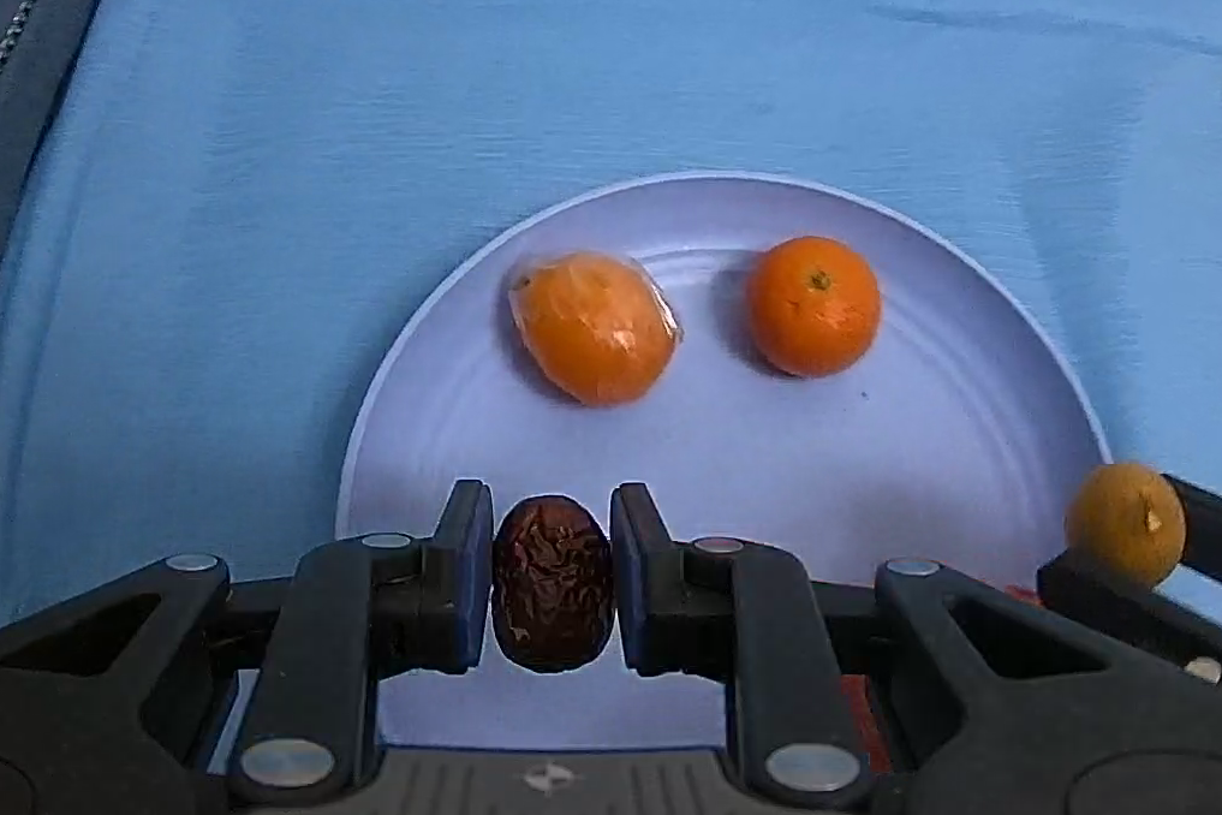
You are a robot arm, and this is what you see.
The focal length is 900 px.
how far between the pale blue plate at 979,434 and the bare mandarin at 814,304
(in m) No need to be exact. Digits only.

0.06

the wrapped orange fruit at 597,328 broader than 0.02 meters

Yes

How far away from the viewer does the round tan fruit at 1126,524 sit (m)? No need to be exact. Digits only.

0.14

